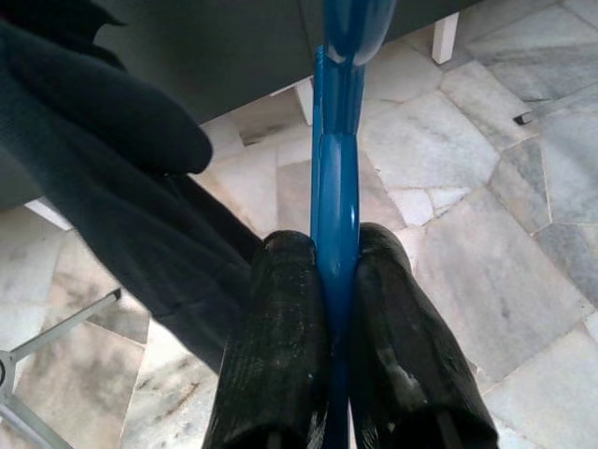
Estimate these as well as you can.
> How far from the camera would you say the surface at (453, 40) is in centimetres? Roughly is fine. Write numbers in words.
ninety-four centimetres
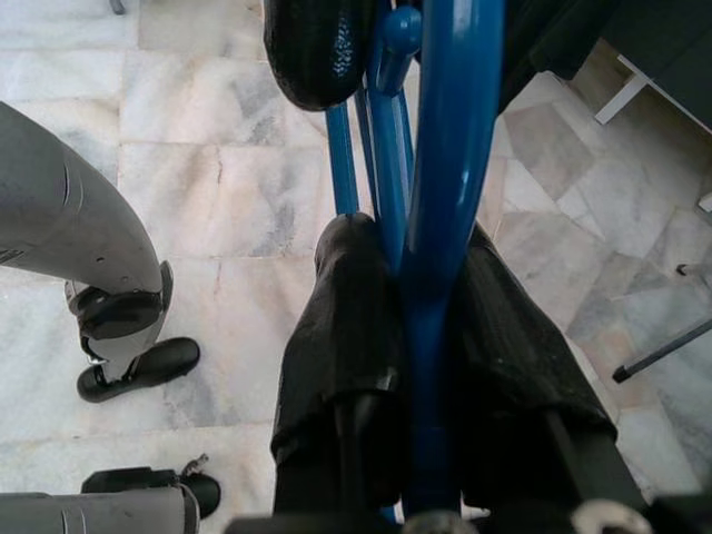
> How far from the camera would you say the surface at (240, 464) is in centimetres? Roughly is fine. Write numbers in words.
seventy-one centimetres
